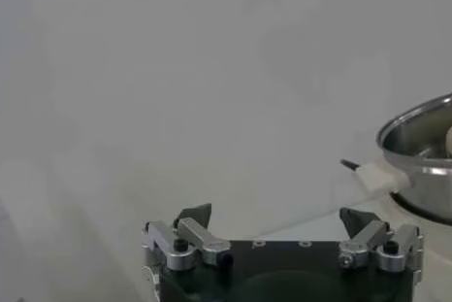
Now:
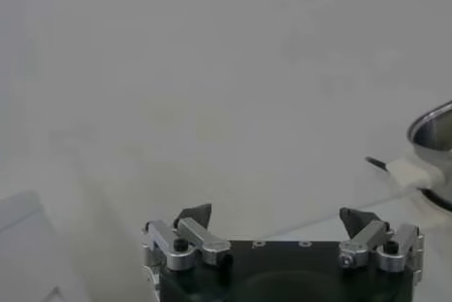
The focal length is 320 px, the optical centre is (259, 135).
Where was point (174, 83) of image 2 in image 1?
[145, 86]
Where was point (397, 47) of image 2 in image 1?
[369, 50]
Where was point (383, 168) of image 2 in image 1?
[354, 171]
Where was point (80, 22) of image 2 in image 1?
[46, 22]
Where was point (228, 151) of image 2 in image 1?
[202, 154]
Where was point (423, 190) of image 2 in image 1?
[391, 194]
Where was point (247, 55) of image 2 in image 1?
[221, 58]
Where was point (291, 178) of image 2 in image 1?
[266, 181]
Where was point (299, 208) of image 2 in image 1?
[274, 211]
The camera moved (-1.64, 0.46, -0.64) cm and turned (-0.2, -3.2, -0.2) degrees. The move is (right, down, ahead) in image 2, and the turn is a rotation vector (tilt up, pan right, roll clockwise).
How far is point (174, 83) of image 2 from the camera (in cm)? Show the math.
In image 1: (145, 86)
Lens distortion: small
Without the rotation = (145, 86) rotated by (0.2, 3.2, 0.2) degrees = (165, 85)
Disparity in x = 165 - 174 = -9 px, too small to triangulate
Depth by eye ≈ 67.5 cm
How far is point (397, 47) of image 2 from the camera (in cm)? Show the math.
In image 1: (369, 50)
Lens distortion: small
Without the rotation = (369, 50) rotated by (0.2, 3.2, 0.2) degrees = (390, 47)
Disparity in x = 390 - 397 = -7 px, too small to triangulate
Depth by eye ≈ 64.4 cm
